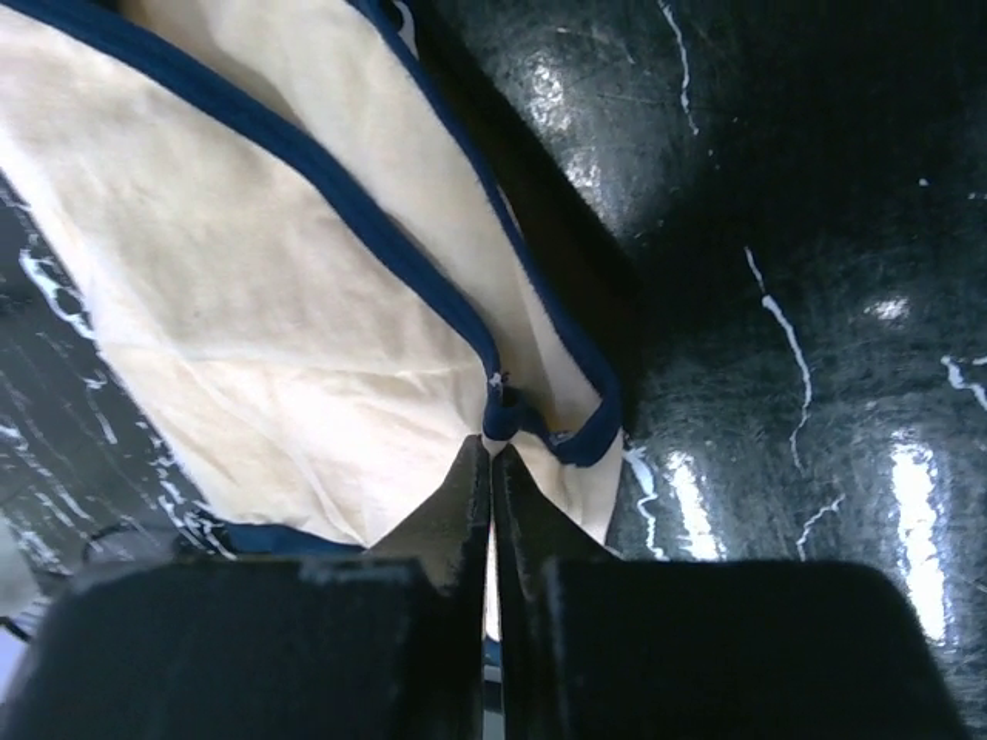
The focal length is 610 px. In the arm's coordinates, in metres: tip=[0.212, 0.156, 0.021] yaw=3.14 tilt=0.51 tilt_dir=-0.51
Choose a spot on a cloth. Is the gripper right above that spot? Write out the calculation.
Cloth: pixel (289, 245)
Where the gripper would land: (513, 425)
Gap right in the image ≈ -0.051 m
Gap up in the image ≈ 0.047 m
Image right, in the arm's axes = (cos(yaw), sin(yaw)) = (cos(3.14), sin(3.14)) = (-1.000, 0.002)
Image up, in the arm's axes = (-sin(yaw), cos(yaw)) = (-0.002, -1.000)
Move = gap right × image right + gap up × image up = -0.051 × (-1.000, 0.002) + 0.047 × (-0.002, -1.000) = (0.051, -0.047) m
New position = tip + move = (0.212, 0.156) + (0.051, -0.047) = (0.263, 0.109) m
Distance to move = √(0.051² + (-0.047)²) = 0.069 m
Lined up (within 0.02 m)? 0.069 ≥ 0.02, so no
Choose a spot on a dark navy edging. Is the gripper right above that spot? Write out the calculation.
Dark navy edging: pixel (583, 446)
Where the gripper would land: (513, 425)
Gap right in the image ≈ 0.023 m
Gap up in the image ≈ 0.012 m (measured in the arm's xy plane; from this camera angle, the point appears below the landing spot)
Image right, in the arm's axes = (cos(yaw), sin(yaw)) = (cos(3.14), sin(3.14)) = (-1.000, 0.002)
Image up, in the arm's axes = (-sin(yaw), cos(yaw)) = (-0.002, -1.000)
Move = gap right × image right + gap up × image up = 0.023 × (-1.000, 0.002) + 0.012 × (-0.002, -1.000) = (-0.023, -0.012) m
New position = tip + move = (0.212, 0.156) + (-0.023, -0.012) = (0.189, 0.144) m
Distance to move = √((-0.023)² + (-0.012)²) = 0.026 m
Lined up (within 0.02 m)? 0.026 ≥ 0.02, so no
